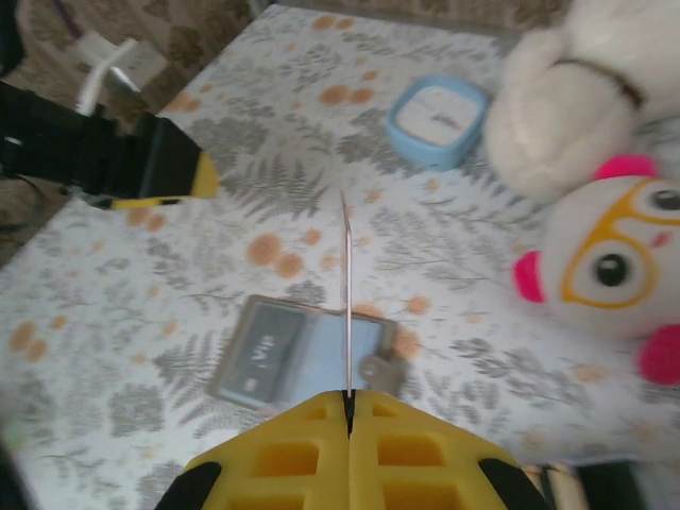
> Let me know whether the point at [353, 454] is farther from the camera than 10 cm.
No.
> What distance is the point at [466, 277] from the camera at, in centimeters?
About 37.0 cm.
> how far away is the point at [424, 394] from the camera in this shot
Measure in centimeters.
About 33.2 cm.
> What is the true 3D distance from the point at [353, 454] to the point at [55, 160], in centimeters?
About 30.1 cm.
